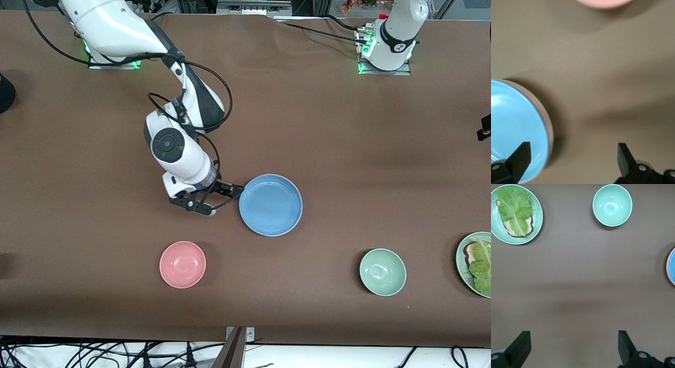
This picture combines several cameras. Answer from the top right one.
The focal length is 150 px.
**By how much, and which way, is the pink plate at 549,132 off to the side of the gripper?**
Left 4.8 cm

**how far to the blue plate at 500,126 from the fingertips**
19.4 cm

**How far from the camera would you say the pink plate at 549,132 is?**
24.9 cm

